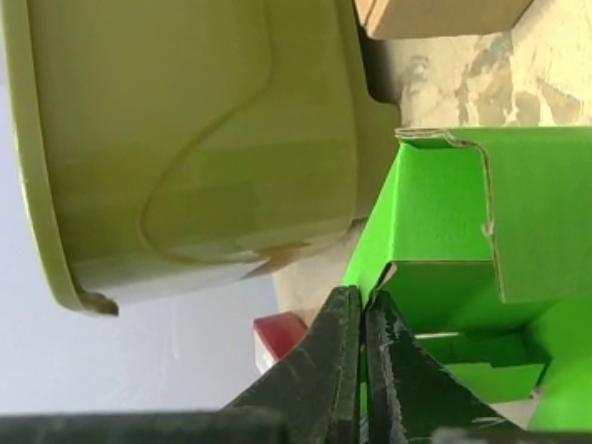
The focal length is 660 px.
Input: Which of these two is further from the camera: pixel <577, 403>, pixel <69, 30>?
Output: It would be pixel <69, 30>.
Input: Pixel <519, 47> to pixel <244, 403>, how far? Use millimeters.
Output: Roughly 172 millimeters.
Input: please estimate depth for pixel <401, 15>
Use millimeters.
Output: Somewhere near 194 millimeters.
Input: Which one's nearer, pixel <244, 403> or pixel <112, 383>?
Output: pixel <244, 403>
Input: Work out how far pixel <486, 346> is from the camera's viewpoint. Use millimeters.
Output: I'd say 214 millimeters.
